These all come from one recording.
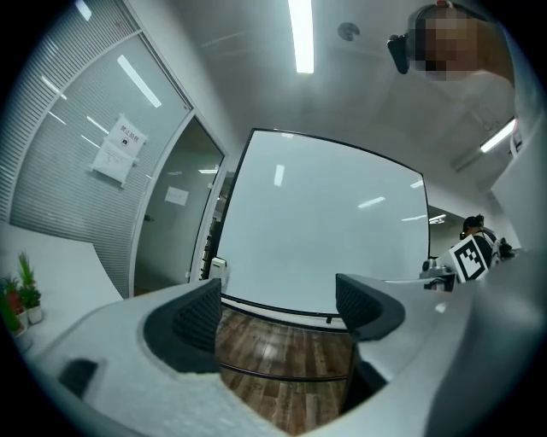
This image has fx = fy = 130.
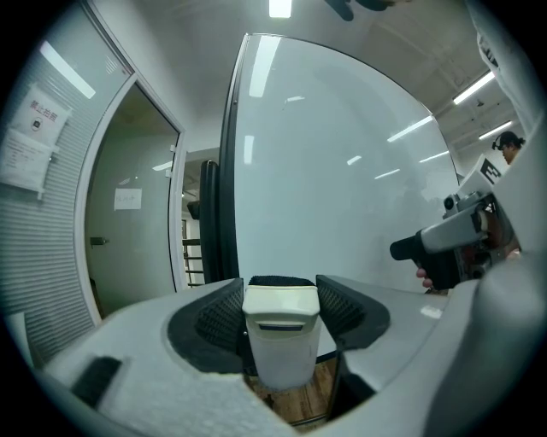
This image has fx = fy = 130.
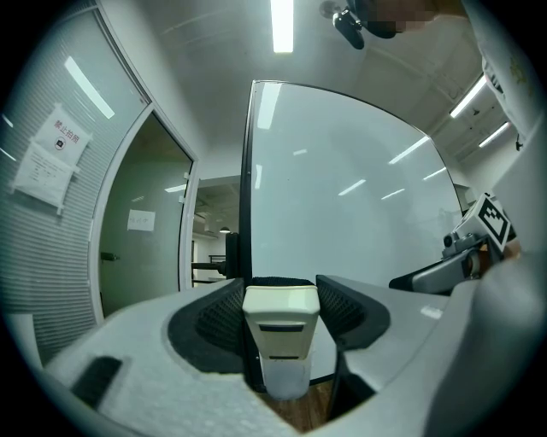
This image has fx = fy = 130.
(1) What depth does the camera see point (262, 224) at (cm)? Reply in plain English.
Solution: Roughly 21.5 centimeters.
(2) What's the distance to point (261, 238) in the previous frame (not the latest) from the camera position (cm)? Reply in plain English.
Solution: 14.9 centimeters.
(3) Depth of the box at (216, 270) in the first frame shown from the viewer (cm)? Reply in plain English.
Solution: The depth is 45.3 centimeters.
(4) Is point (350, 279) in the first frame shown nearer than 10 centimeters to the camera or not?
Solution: Yes
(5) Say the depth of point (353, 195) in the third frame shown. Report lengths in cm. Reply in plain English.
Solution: 25.0 centimeters or so.
